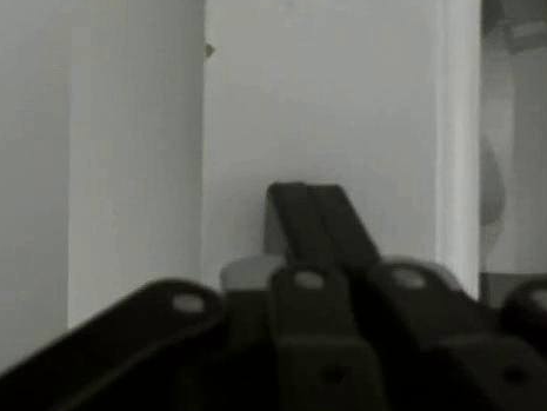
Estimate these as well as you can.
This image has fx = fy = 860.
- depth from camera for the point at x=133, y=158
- Around 0.224 m.
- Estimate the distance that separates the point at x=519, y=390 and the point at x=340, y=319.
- Around 0.026 m.
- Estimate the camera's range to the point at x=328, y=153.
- Around 0.183 m.
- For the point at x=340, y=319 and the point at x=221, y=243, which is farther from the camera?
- The point at x=221, y=243.
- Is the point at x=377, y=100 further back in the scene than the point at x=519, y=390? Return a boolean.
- True
